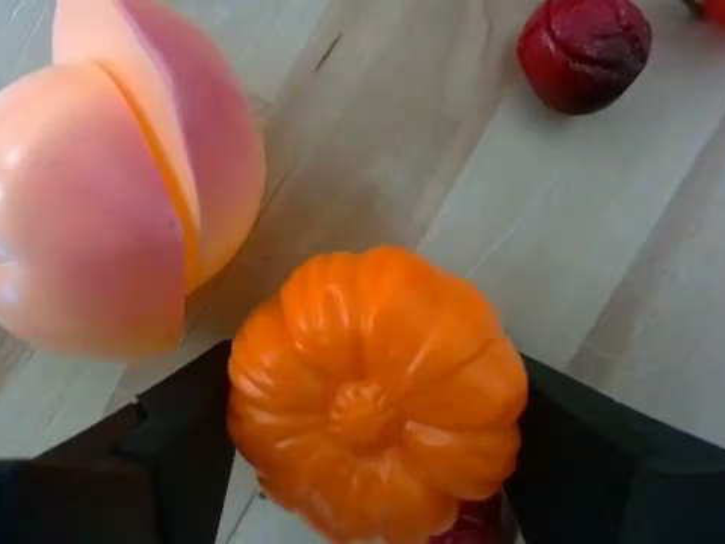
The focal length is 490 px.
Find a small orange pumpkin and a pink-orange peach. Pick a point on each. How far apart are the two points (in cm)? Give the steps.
Small orange pumpkin: at (376, 395), depth: about 7.5 cm
Pink-orange peach: at (104, 197), depth: about 6.9 cm
Offset in the image plane: about 4.9 cm
Depth offset = 7.5 - 6.9 = 0.6 cm
Total distance = sqrt(offset in the image plane^2 + depth offset^2) = sqrt(4.9^2 + 0.6^2) = 4.9 cm
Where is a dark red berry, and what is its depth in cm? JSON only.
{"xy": [586, 55], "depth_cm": 9.1}
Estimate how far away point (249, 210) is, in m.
0.082
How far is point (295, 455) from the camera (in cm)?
7.6
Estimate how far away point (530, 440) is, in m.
0.080
